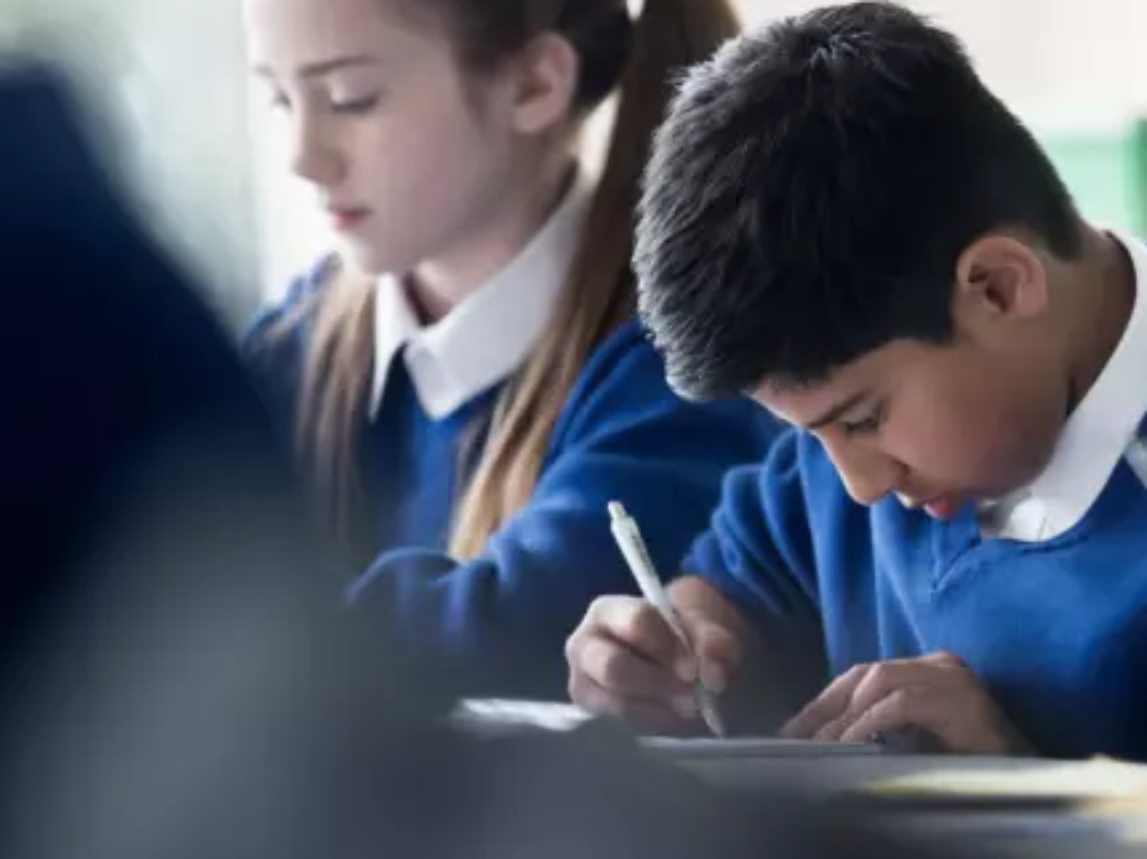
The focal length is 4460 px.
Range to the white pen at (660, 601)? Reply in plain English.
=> From the lens, the white pen at (660, 601) is about 211 cm away.
